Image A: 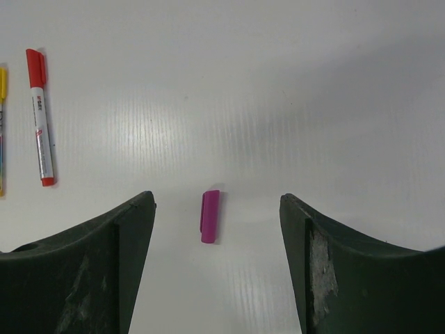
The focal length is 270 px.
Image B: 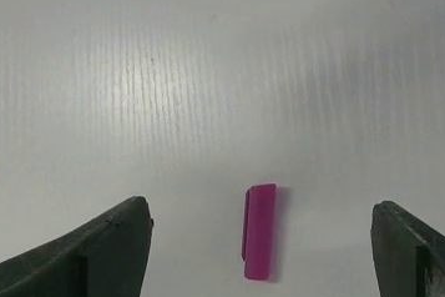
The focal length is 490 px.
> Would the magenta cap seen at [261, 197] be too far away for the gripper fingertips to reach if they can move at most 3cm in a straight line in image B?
Yes
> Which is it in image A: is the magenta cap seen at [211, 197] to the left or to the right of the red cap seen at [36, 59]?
Right
